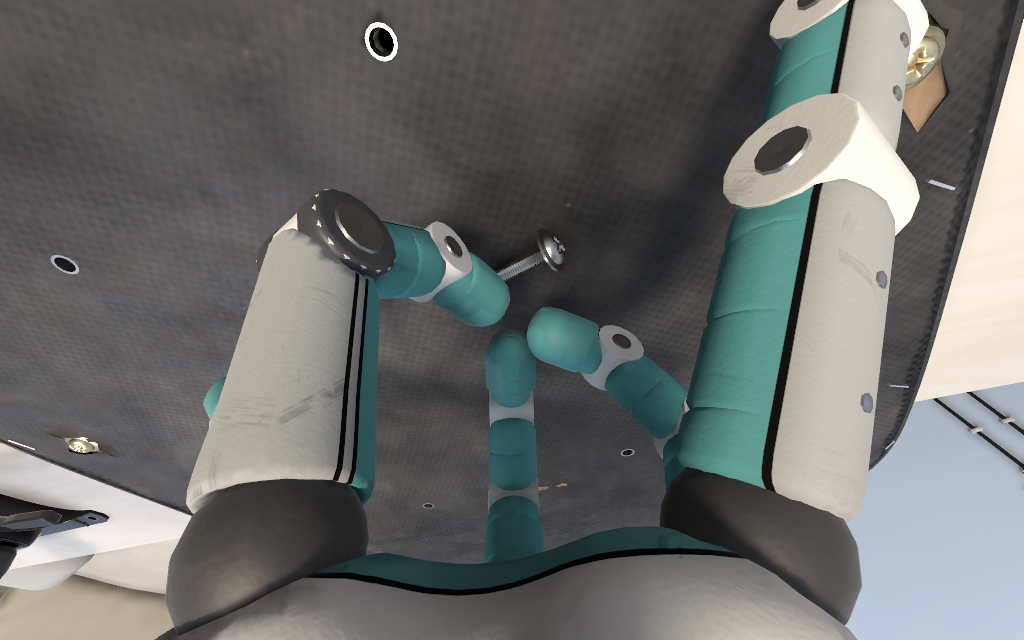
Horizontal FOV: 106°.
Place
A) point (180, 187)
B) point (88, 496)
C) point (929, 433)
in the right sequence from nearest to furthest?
point (180, 187), point (88, 496), point (929, 433)

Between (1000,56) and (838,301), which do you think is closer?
(838,301)

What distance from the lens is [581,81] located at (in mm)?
116

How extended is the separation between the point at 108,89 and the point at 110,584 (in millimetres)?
2033

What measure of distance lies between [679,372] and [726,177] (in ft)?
0.52

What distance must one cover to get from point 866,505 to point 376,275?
1018mm

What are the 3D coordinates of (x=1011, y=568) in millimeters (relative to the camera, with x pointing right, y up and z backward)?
(755, -376, -588)

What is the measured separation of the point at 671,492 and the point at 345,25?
13.3 cm

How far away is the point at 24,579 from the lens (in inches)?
24.60

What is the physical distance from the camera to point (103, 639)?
1274 mm

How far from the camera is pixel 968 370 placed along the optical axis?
0.31 metres

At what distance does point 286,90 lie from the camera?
0.12m

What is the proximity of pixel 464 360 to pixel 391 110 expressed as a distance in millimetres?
113

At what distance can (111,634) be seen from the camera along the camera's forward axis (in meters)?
1.29

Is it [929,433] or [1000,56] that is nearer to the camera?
[1000,56]

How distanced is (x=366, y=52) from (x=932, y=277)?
0.23m

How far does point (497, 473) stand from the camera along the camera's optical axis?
0.453 ft

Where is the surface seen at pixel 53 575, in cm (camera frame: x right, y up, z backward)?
(-73.5, -41.0, -62.3)

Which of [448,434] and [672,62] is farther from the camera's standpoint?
[448,434]

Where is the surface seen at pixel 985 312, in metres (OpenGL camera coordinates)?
(0.325, 0.005, -0.267)

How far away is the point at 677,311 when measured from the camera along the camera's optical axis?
17.5cm

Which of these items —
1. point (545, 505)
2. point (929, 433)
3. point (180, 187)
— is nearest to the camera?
point (180, 187)

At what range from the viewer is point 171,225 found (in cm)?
14.3
